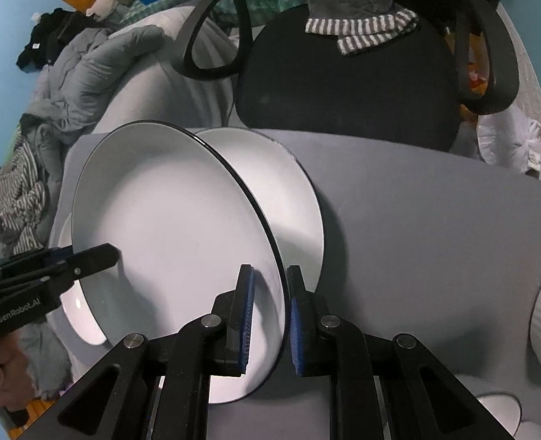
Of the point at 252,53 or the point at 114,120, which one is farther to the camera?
the point at 114,120

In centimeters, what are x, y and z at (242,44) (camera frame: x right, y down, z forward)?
(-6.4, -40.7, 47.3)

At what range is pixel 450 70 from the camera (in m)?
0.31

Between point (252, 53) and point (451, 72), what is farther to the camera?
point (252, 53)

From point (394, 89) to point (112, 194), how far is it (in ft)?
1.45

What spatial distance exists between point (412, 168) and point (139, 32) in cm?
83.7

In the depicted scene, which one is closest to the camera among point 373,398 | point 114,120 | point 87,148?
point 373,398

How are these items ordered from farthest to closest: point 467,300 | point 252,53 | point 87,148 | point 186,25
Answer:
point 252,53 → point 186,25 → point 87,148 → point 467,300

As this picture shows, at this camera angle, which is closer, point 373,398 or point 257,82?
point 373,398

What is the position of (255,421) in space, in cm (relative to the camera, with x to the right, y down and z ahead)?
(-1.3, 18.4, 17.2)

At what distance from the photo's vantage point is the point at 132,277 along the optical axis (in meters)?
0.15

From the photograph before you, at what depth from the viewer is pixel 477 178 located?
0.441 ft

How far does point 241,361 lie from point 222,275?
6.7 cm

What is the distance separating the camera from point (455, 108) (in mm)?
314

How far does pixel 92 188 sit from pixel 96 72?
770mm

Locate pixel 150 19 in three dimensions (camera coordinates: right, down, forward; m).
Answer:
(-0.481, -0.803, 0.672)

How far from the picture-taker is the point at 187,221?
132 millimetres

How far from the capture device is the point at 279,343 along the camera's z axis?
0.327ft

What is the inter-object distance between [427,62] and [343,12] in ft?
0.67

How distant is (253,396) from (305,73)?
502mm

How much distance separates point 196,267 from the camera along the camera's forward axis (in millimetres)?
135

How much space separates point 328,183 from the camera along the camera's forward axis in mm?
174

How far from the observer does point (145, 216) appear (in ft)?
0.46
